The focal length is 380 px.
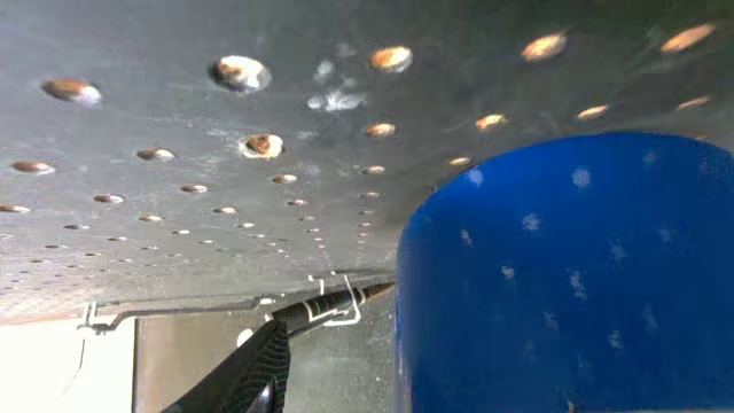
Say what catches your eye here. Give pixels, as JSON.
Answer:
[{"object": "blue cylinder", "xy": [563, 275]}]

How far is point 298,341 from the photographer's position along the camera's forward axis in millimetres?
495

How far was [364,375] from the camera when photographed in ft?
1.358

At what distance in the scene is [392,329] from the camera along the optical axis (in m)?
0.395

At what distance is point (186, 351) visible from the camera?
28.97 inches

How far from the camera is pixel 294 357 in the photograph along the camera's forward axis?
19.64 inches

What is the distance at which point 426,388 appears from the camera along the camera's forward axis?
6.5 cm
